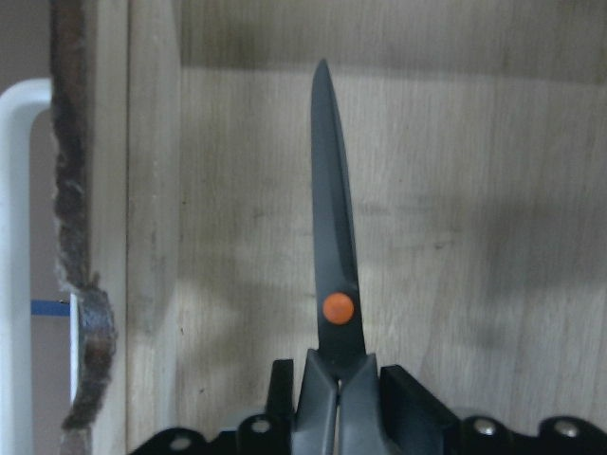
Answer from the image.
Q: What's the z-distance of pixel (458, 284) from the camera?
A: 203 millimetres
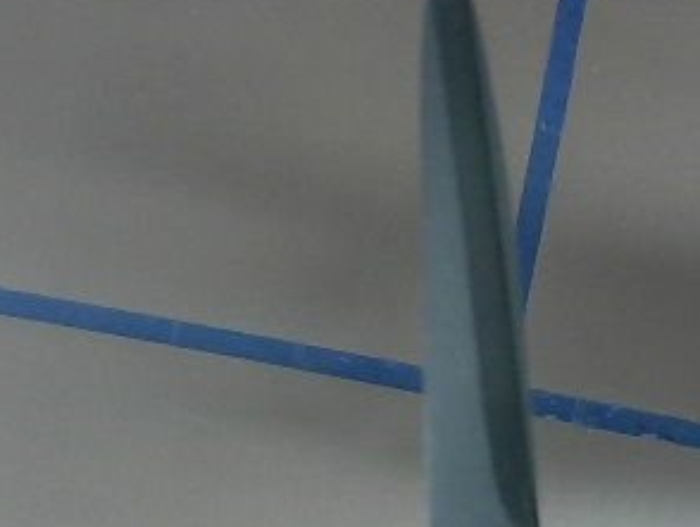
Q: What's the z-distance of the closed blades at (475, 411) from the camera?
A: 143 millimetres
